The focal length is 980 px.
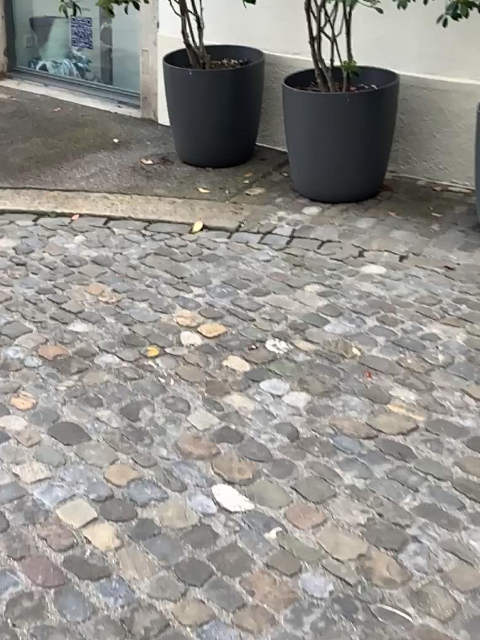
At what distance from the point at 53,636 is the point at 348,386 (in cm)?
131

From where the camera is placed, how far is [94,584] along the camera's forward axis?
223 cm

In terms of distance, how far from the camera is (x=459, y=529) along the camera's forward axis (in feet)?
7.94

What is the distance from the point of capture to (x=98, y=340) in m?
3.36

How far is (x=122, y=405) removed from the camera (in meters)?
2.97

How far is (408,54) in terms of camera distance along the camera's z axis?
15.6 ft

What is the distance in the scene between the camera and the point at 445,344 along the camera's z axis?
3.33 meters

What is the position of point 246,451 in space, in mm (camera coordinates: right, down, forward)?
(17, 361, 2732)

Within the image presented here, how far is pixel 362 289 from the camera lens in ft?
12.3

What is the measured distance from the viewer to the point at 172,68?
487 cm

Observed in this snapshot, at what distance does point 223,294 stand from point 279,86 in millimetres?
1703

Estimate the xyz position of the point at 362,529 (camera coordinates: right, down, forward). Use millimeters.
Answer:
(292, 504, 2415)

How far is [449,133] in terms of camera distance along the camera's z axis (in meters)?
4.69

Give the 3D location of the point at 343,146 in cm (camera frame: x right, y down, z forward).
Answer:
(47, -78, 445)
